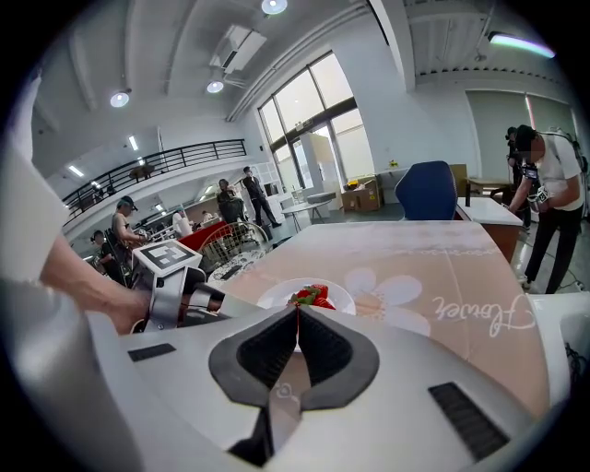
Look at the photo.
* **camera-to-surface at <312, 205> distance:** 4.0 ft
* **the plate at <277, 297> camera distance:** 0.9 ft
* **the surface at <194, 270> distance from lens:** 0.4 ft
